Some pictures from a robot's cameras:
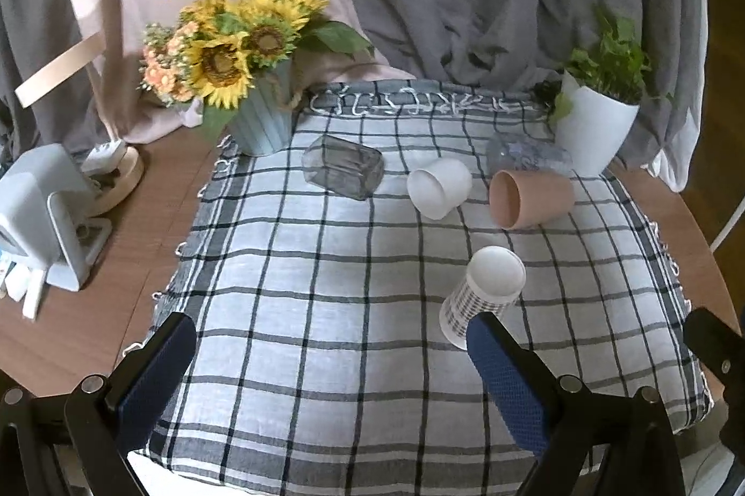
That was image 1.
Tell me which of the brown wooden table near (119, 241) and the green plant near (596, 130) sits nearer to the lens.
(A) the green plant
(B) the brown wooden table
(A)
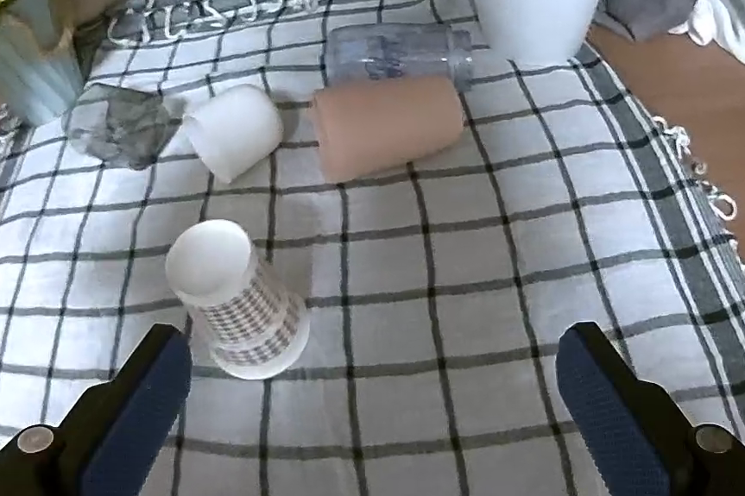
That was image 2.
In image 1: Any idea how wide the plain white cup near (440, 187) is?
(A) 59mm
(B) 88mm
(A)
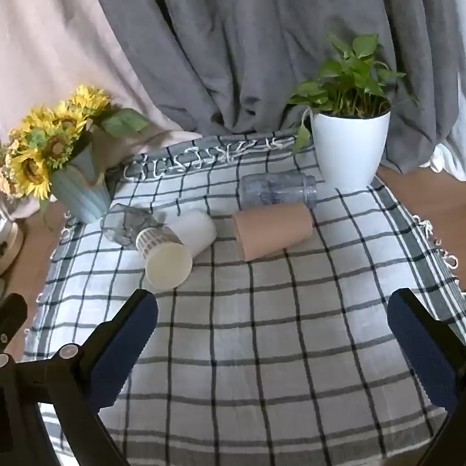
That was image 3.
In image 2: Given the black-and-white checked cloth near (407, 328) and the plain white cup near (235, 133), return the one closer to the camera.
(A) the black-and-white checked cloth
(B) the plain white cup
(A)
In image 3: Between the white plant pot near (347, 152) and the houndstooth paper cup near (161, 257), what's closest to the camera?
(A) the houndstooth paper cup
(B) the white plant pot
(A)
